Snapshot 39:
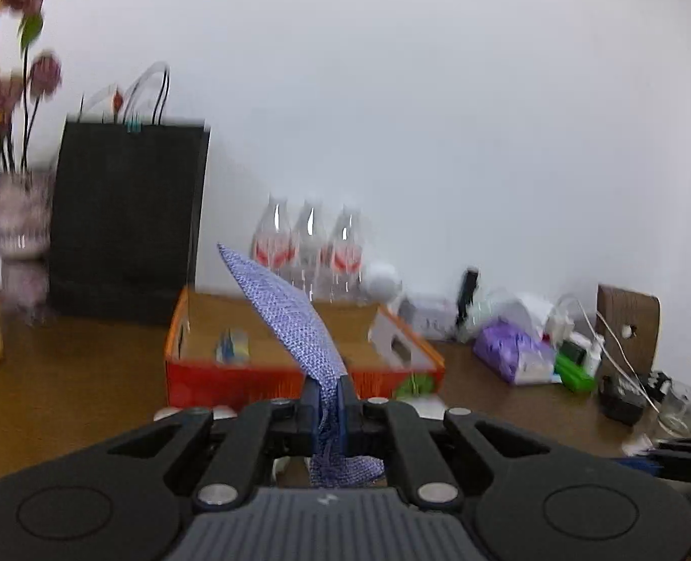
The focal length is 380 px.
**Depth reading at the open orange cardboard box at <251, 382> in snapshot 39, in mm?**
About 378 millimetres

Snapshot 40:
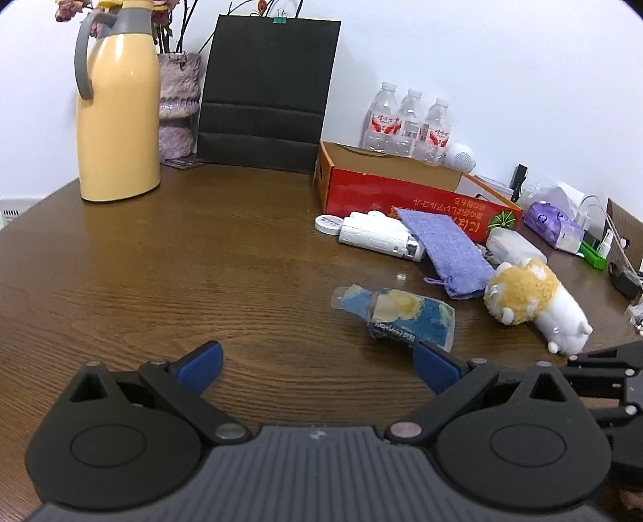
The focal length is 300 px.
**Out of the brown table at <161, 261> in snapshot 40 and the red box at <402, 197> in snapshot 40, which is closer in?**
The brown table

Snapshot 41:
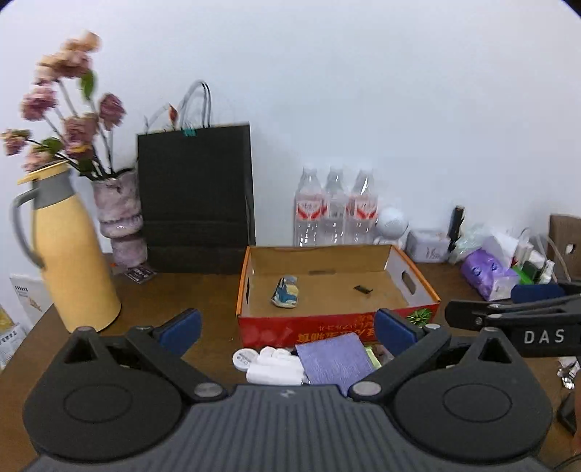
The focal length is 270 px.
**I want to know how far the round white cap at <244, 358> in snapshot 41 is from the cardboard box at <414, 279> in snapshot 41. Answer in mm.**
About 346 millimetres

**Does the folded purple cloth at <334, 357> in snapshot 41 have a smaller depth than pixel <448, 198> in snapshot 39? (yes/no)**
Yes

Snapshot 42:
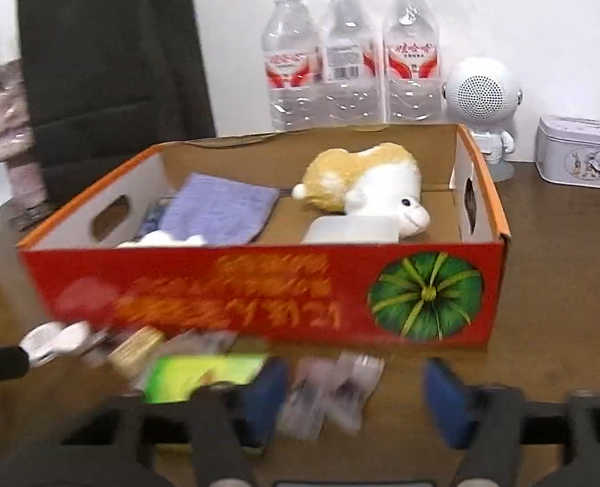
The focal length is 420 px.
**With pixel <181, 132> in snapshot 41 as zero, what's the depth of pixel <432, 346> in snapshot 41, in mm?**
About -423 millimetres

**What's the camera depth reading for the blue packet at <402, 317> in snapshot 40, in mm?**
About 219 millimetres

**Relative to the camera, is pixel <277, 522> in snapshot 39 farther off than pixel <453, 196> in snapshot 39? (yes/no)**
No

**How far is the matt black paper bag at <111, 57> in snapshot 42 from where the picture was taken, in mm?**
About 431 millimetres

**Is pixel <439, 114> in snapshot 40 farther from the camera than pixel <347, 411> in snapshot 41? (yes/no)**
Yes

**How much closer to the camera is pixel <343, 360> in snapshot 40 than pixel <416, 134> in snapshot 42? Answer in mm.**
183 millimetres

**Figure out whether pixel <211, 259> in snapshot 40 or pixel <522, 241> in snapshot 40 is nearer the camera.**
Pixel <211, 259> in snapshot 40

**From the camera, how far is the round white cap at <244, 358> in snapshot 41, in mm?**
About 383 millimetres

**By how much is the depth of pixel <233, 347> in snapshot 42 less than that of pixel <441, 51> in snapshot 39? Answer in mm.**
407 millimetres

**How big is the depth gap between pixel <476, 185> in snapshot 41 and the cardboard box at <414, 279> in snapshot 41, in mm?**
About 160 millimetres

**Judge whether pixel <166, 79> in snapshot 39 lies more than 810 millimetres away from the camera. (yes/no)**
No

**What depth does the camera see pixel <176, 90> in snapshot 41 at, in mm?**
About 540 millimetres

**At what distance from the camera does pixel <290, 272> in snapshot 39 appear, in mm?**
About 669 millimetres

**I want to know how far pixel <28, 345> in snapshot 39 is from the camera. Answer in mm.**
About 395 millimetres

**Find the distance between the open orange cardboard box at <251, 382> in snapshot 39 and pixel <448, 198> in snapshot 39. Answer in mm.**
About 570 millimetres

